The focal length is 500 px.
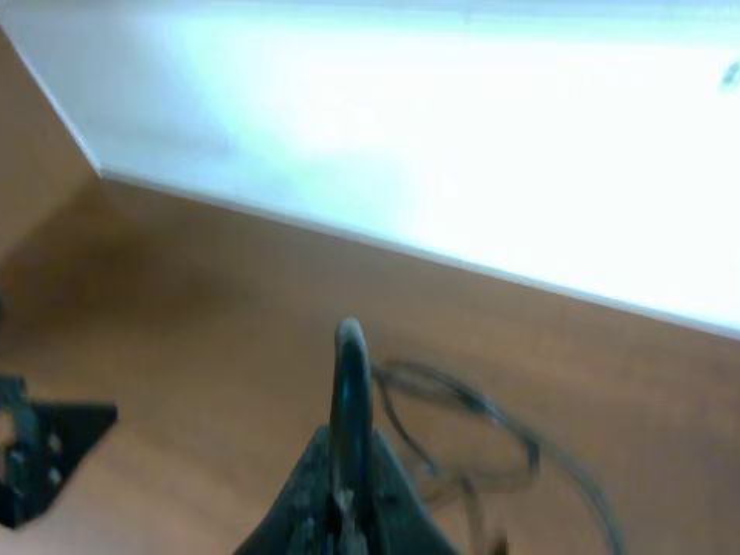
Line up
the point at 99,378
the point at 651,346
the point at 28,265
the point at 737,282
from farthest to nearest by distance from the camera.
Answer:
1. the point at 28,265
2. the point at 99,378
3. the point at 651,346
4. the point at 737,282

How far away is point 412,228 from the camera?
77.1 cm

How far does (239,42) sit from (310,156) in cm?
18.1

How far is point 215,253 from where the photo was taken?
0.856 m

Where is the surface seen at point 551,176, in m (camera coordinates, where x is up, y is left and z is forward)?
(0.119, -0.212, 0.593)

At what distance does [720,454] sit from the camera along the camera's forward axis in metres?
0.556

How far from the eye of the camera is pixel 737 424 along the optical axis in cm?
57.3

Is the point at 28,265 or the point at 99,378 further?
the point at 28,265

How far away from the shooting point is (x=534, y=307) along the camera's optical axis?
706mm

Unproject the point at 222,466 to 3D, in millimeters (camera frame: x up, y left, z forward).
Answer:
(-233, 182, 611)

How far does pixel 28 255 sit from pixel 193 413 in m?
0.528

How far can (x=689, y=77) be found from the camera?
1.491 feet

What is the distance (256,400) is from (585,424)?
410 mm

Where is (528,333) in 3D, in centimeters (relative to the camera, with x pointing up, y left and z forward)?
(-7.6, -21.2, 68.1)

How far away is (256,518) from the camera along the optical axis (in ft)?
1.861

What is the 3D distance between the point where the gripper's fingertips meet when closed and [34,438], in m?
0.255

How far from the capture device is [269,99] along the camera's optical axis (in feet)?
2.294

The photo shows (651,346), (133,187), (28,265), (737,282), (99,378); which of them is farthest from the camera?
(133,187)

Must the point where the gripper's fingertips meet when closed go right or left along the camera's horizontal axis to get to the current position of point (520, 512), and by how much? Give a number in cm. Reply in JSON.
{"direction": "right", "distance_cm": 16.4}

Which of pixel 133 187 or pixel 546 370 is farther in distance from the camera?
pixel 133 187

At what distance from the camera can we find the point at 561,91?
1.682 feet

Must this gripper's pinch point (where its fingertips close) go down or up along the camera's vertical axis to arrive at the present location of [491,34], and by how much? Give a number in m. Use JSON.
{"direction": "up", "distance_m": 0.278}

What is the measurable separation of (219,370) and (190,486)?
15.9cm

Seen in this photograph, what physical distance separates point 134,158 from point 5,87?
238 millimetres

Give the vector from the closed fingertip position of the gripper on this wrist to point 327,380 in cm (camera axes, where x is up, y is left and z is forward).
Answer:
(-10.3, 5.4, 57.7)

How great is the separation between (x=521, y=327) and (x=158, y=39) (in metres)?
0.657

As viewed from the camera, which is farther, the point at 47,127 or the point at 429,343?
the point at 47,127
